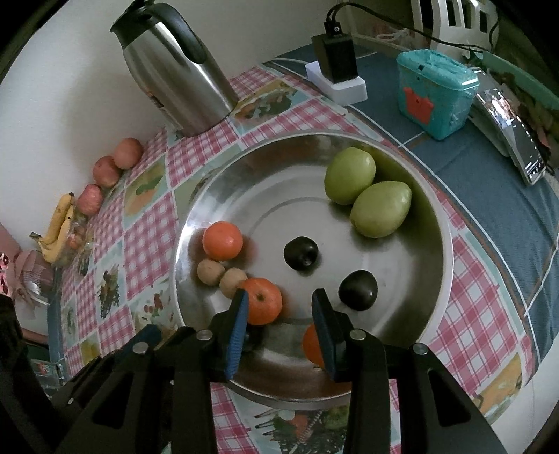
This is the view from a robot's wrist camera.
Prompt: Estimate, in the real 3D scene, the distance from the point at x=169, y=117 to the steel basin @ x=433, y=224.
[A] 19.1 cm
[B] 38.9 cm
Response: B

Prompt: Tell me the distance from the viewpoint to the steel basin @ x=433, y=224.
[A] 12.3 cm
[B] 3.0 cm
[C] 6.1 cm
Response: A

Prompt: From the camera, how far is the point at x=361, y=218?
[A] 14.7 cm
[B] 7.2 cm
Response: A

Prompt: distance from camera to the point at x=264, y=406?
[A] 8.3 cm
[B] 13.9 cm
Response: B

